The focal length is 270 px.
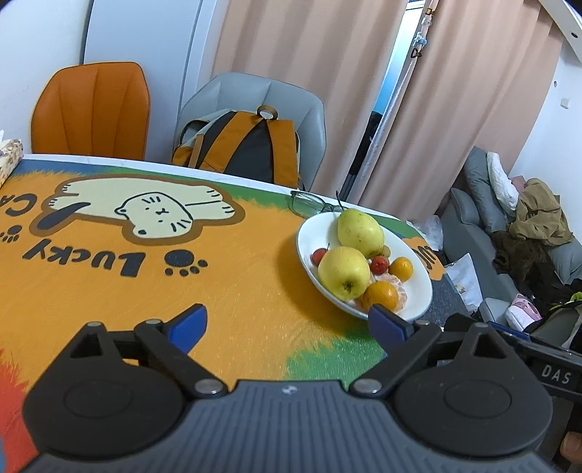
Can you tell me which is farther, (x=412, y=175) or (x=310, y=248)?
(x=412, y=175)

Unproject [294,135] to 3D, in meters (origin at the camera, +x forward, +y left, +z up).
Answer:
(0.718, -0.015, 0.299)

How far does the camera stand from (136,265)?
28.2cm

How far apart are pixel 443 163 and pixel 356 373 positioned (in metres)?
1.883

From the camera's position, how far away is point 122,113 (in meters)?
0.759

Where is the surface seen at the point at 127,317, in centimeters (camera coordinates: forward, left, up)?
(23.0, 16.2, -7.5)

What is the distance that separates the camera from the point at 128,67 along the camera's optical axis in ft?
2.324

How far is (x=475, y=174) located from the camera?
1.675 m

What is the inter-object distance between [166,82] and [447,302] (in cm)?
111.6

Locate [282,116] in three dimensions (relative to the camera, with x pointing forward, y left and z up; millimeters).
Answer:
(782, 21, 393)

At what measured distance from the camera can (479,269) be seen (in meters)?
1.418

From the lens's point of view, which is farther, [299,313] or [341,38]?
[341,38]

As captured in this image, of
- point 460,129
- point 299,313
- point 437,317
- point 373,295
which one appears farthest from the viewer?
point 460,129

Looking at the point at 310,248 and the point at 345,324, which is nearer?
the point at 345,324

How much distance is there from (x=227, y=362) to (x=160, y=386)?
19.5cm

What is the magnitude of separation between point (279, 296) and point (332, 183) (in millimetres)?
1511

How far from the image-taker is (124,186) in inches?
15.19

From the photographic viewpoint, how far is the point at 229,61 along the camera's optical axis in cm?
118.5

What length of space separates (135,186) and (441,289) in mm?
554

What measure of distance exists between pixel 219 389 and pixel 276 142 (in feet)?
2.361

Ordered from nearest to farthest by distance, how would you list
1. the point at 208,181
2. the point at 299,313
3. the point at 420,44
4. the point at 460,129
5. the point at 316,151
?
the point at 299,313, the point at 208,181, the point at 316,151, the point at 420,44, the point at 460,129

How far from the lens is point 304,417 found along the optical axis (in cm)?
4.9

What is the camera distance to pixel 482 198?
1.628 metres
